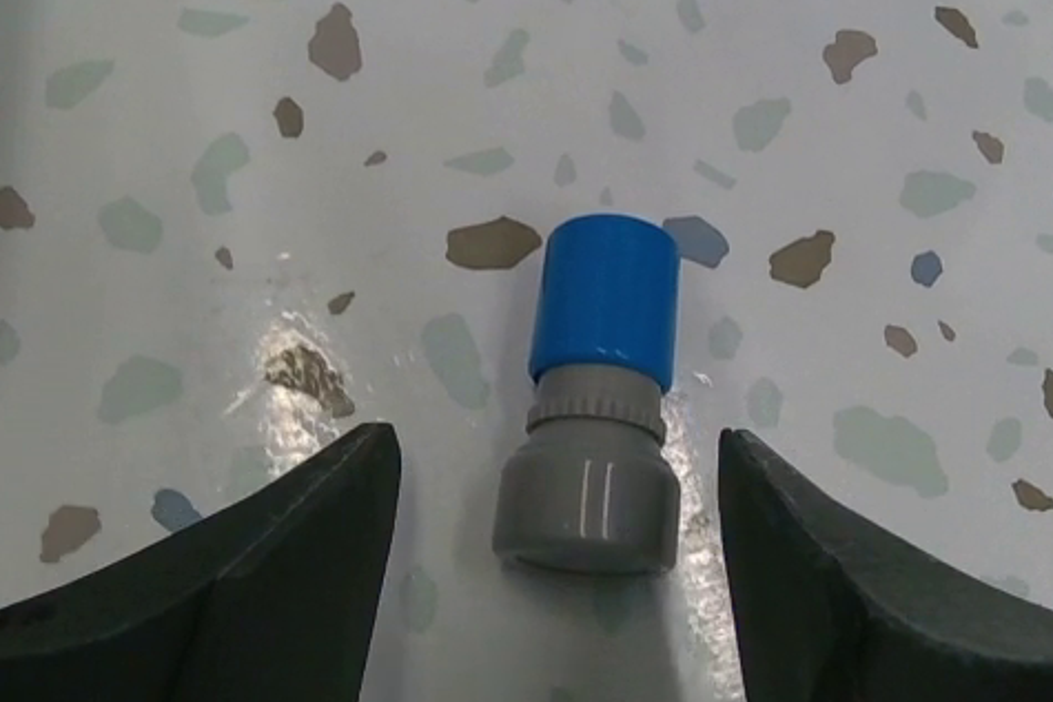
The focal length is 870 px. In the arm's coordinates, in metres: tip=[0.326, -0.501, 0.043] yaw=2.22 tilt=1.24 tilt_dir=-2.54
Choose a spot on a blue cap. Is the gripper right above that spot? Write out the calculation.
Blue cap: pixel (606, 308)
Where the gripper would land: (556, 446)
Gap right in the image: about 0.009 m
Gap up in the image: about 0.026 m
Image right, in the arm's axes = (cos(yaw), sin(yaw)) = (cos(2.22), sin(2.22)) = (-0.605, 0.797)
Image up, in the arm's axes = (-sin(yaw), cos(yaw)) = (-0.797, -0.605)
Move = gap right * image right + gap up * image up = 0.009 * (-0.605, 0.797) + 0.026 * (-0.797, -0.605) = (-0.026, -0.009) m
Target = tip + move = (0.326, -0.501) + (-0.026, -0.009) = (0.300, -0.510) m
Length of the move = sqrt((-0.026)^2 + (-0.009)^2) = 0.028 m
Lined up (within 0.02 m)? 0.028 >= 0.02, so no
